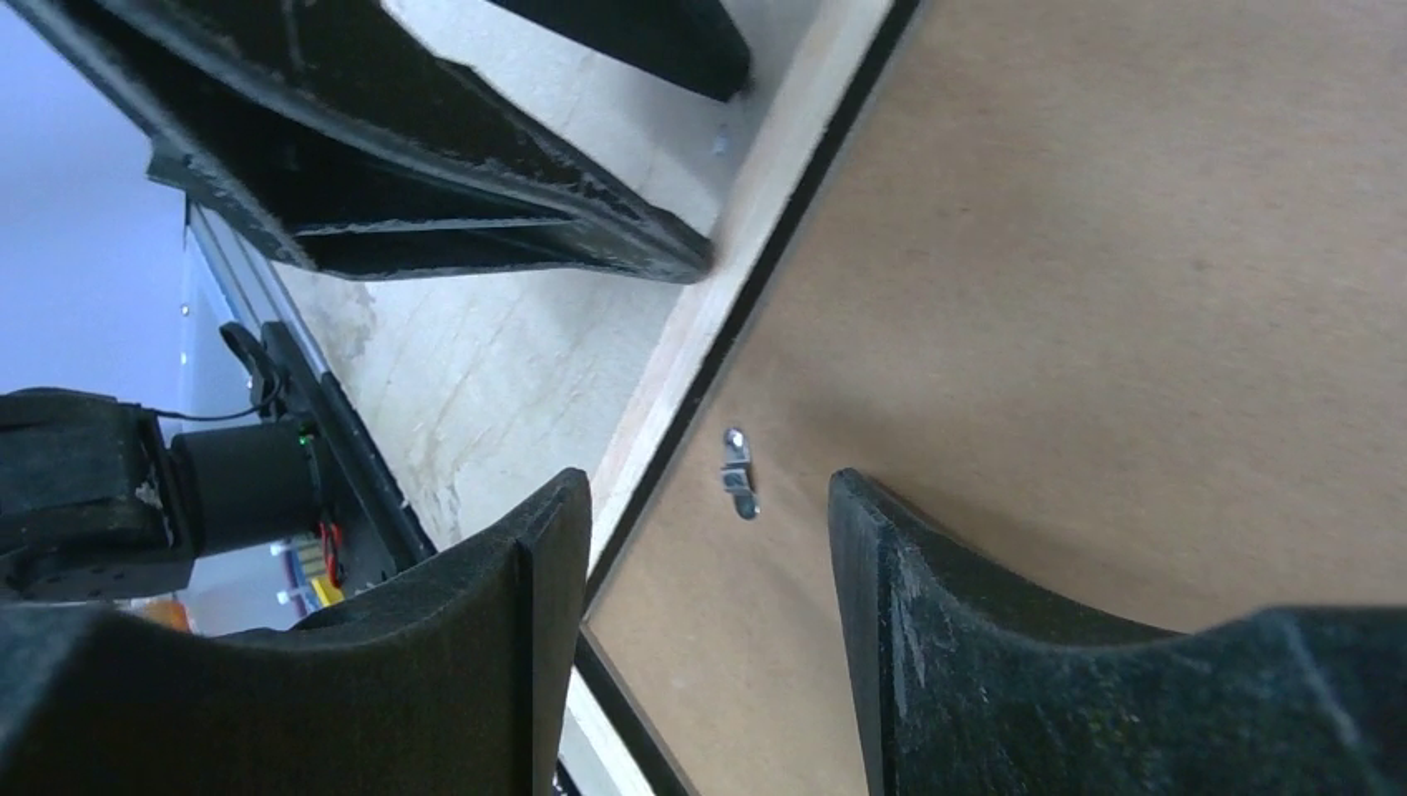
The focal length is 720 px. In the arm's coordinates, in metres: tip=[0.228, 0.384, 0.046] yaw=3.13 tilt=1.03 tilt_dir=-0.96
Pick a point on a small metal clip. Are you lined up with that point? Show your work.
Small metal clip: at (735, 443)
Where the gripper would land if lowered straight down: (782, 467)
Offset right in the image ≈ -0.014 m
Offset up in the image ≈ 0.004 m
Image right, in the arm's axes = (cos(yaw), sin(yaw)) = (cos(3.13), sin(3.13)) = (-1.000, 0.012)
Image up, in the arm's axes = (-sin(yaw), cos(yaw)) = (-0.012, -1.000)
Move = offset right · image right + offset up · image up = -0.014 · (-1.000, 0.012) + 0.004 · (-0.012, -1.000) = (0.014, -0.004) m
Target = tip + move = (0.228, 0.384) + (0.014, -0.004) = (0.242, 0.380) m
Distance to move = √(0.014² + (-0.004)²) = 0.015 m
Lined up (within 0.02 m)? 0.015 < 0.02, so yes
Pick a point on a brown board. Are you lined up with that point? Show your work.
Brown board: at (1077, 335)
Where the gripper would land if lowered straight down: (782, 467)
Offset right in the image ≈ 0.063 m
Offset up in the image ≈ 0.032 m
Image right, in the arm's axes = (cos(yaw), sin(yaw)) = (cos(3.13), sin(3.13)) = (-1.000, 0.012)
Image up, in the arm's axes = (-sin(yaw), cos(yaw)) = (-0.012, -1.000)
Move = offset right · image right + offset up · image up = 0.063 · (-1.000, 0.012) + 0.032 · (-0.012, -1.000) = (-0.063, -0.031) m
Target = tip + move = (0.228, 0.384) + (-0.063, -0.031) = (0.165, 0.353) m
Distance to move = √((-0.063)² + (-0.031)²) = 0.070 m
Lined up (within 0.02 m)? 0.070 ≥ 0.02, so no
